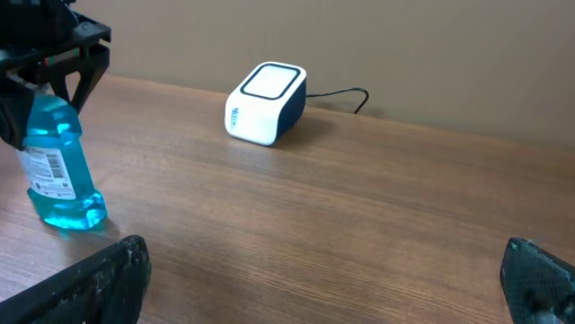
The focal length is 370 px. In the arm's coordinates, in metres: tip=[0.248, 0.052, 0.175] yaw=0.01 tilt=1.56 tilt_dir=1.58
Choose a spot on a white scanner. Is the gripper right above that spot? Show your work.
White scanner: at (268, 102)
Spot straight below the gripper: below the picture
Offset right in the picture ≈ -0.078 m
Offset up in the picture ≈ 0.413 m
Picture right, in the arm's axes = (cos(yaw), sin(yaw)) = (cos(0.01), sin(0.01)) = (1.000, 0.010)
Picture up, in the arm's axes = (-sin(yaw), cos(yaw)) = (-0.010, 1.000)
Move = offset right × picture right + offset up × picture up = -0.078 × (1.000, 0.010) + 0.413 × (-0.010, 1.000) = (-0.082, 0.412) m
Target = tip + move = (0.248, 0.052) + (-0.082, 0.412) = (0.166, 0.464) m
Length of the move = √((-0.082)² + 0.412²) = 0.420 m
Lined up (within 0.02 m)? 0.420 ≥ 0.02, so no
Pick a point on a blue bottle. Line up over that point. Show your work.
Blue bottle: at (61, 172)
Spot straight below the gripper: below the picture
Offset right in the picture ≈ -0.235 m
Offset up in the picture ≈ 0.204 m
Picture right, in the arm's axes = (cos(yaw), sin(yaw)) = (cos(0.01), sin(0.01)) = (1.000, 0.010)
Picture up, in the arm's axes = (-sin(yaw), cos(yaw)) = (-0.010, 1.000)
Move = offset right × picture right + offset up × picture up = -0.235 × (1.000, 0.010) + 0.204 × (-0.010, 1.000) = (-0.237, 0.202) m
Target = tip + move = (0.248, 0.052) + (-0.237, 0.202) = (0.011, 0.254) m
Length of the move = √((-0.237)² + 0.202²) = 0.311 m
Already lined up (within 0.02 m)? 0.311 ≥ 0.02, so no
